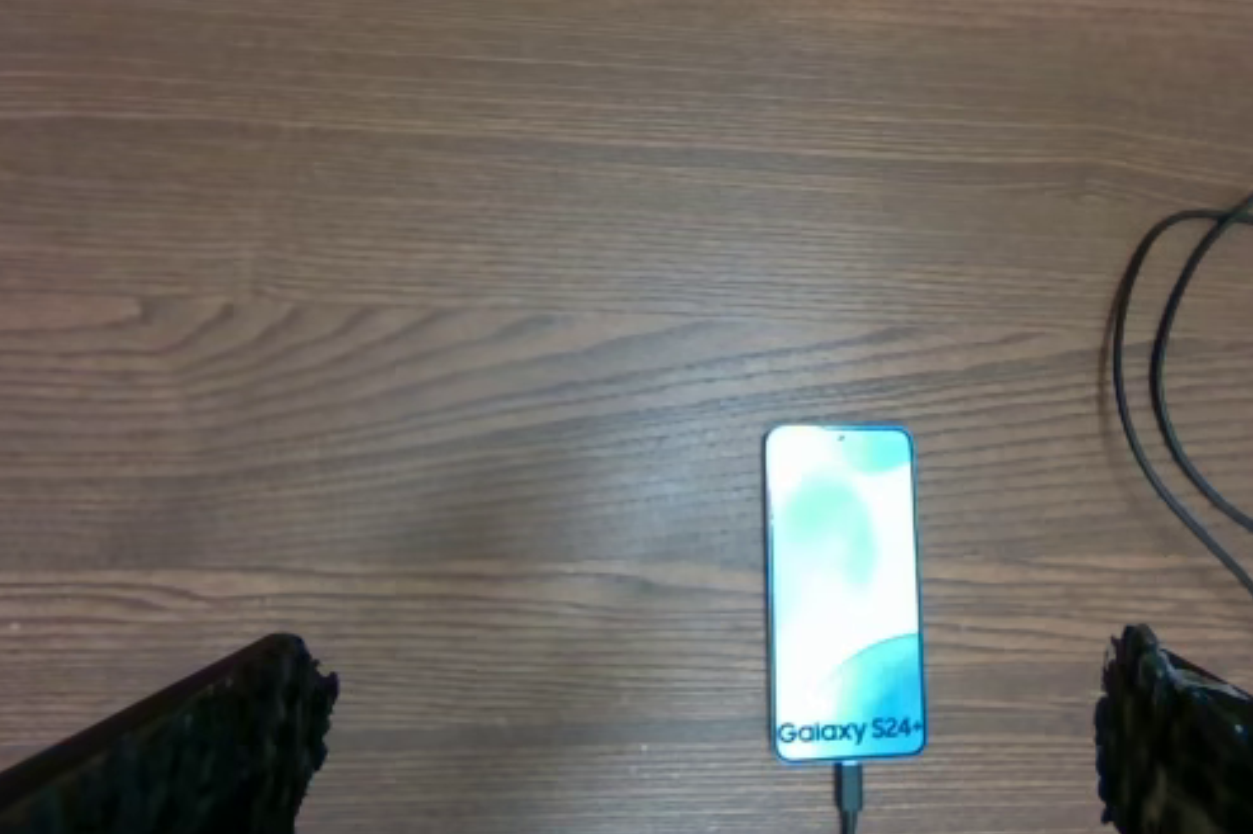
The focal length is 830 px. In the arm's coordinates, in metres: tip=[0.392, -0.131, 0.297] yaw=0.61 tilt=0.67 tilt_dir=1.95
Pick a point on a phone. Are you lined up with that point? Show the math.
Phone: pixel (840, 467)
Going straight down, the gripper lands at: (601, 581)
Gap right in the picture ≈ 0.115 m
Gap up in the picture ≈ 0.056 m
Picture right, in the arm's axes = (cos(yaw), sin(yaw)) = (cos(0.61), sin(0.61)) = (0.820, 0.573)
Picture up, in the arm's axes = (-sin(yaw), cos(yaw)) = (-0.573, 0.820)
Move = gap right × picture right + gap up × picture up = 0.115 × (0.820, 0.573) + 0.056 × (-0.573, 0.820) = (0.062, 0.112) m
Target = tip + move = (0.392, -0.131) + (0.062, 0.112) = (0.454, -0.019) m
Distance to move = √(0.062² + 0.112²) = 0.128 m
Lined up (within 0.02 m)? 0.128 ≥ 0.02, so no
